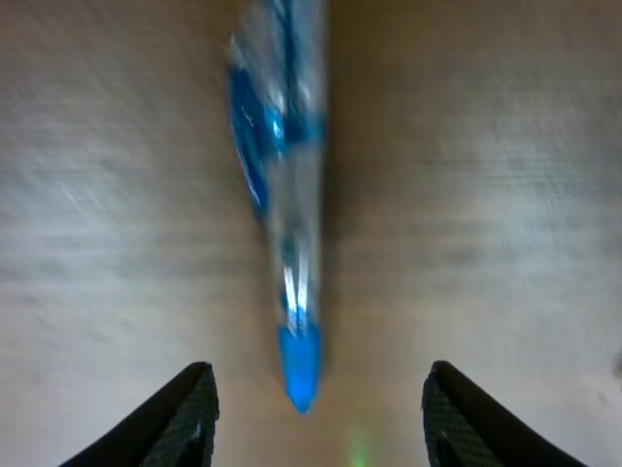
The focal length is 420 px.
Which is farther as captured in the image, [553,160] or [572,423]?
[572,423]

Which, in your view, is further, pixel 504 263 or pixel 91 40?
pixel 504 263

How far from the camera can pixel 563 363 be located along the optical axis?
145mm

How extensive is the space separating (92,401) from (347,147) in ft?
0.462

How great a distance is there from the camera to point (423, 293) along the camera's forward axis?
0.116 meters

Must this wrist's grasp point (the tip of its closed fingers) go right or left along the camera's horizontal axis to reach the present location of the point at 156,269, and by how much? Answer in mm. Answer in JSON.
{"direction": "left", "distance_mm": 42}

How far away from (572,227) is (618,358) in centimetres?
7.8

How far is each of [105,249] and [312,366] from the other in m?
0.065

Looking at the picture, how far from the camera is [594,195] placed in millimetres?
92

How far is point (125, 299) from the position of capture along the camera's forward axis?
0.379ft

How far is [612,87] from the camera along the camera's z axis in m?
0.075

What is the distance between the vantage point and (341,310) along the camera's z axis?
120mm

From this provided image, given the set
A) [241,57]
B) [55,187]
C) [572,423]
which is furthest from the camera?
[572,423]

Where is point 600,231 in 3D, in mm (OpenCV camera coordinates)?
(71, 0, 100)

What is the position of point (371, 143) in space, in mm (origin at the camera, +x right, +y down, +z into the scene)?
(12, -18, 82)

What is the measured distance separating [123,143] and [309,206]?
3.8cm

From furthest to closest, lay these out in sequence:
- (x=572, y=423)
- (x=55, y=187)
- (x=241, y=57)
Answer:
1. (x=572, y=423)
2. (x=55, y=187)
3. (x=241, y=57)

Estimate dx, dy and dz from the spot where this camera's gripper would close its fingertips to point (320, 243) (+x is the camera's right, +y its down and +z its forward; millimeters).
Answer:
(0, -32, 6)

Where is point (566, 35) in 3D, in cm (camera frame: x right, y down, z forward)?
(4.3, -3.3, 6.9)

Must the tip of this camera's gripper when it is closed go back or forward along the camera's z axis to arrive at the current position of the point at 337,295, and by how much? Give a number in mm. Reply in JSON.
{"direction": "forward", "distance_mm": 20}

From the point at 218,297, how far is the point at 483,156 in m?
0.076

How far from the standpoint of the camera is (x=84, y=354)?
13.5 centimetres

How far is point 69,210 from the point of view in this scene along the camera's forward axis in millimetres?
93

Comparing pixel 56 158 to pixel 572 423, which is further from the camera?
pixel 572 423

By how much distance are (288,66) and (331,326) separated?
0.081m

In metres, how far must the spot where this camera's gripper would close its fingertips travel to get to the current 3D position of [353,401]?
0.075

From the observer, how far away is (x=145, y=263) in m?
0.106
